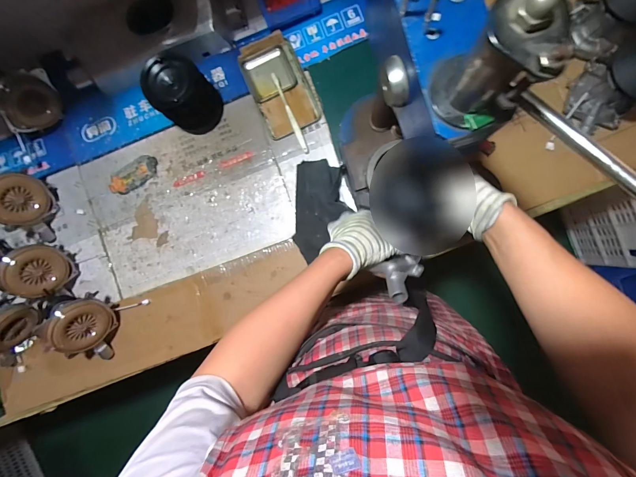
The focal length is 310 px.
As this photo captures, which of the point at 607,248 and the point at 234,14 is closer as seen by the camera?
the point at 234,14

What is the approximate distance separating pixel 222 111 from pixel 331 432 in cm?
65.7

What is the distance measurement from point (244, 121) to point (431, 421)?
0.637m

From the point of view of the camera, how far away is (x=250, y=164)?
0.663 metres

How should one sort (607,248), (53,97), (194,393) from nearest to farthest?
(194,393)
(53,97)
(607,248)

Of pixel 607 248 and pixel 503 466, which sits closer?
pixel 503 466

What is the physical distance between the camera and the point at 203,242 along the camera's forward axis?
66.8 cm

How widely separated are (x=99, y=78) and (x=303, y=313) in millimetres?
674

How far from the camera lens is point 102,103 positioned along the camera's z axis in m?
0.683

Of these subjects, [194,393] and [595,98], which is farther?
[595,98]

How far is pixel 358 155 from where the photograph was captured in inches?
23.79

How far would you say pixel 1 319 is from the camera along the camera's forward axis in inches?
23.69

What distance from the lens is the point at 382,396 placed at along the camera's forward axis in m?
0.232

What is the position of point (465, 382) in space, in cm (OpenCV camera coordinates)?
(10.5, 10.2, 22.0)

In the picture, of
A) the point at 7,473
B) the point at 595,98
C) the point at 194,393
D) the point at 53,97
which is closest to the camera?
the point at 194,393

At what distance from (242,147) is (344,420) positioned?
59.1 centimetres

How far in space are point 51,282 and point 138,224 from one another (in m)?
0.190

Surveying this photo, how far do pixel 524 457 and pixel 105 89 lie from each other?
2.844ft

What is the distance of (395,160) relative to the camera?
558mm

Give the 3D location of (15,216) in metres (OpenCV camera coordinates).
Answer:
(-0.602, -0.044, 0.617)

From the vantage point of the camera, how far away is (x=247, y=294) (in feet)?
2.153

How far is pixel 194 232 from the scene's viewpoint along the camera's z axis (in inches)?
26.34

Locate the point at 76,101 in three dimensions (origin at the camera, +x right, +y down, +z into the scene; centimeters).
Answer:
(-52.9, -30.1, 68.1)
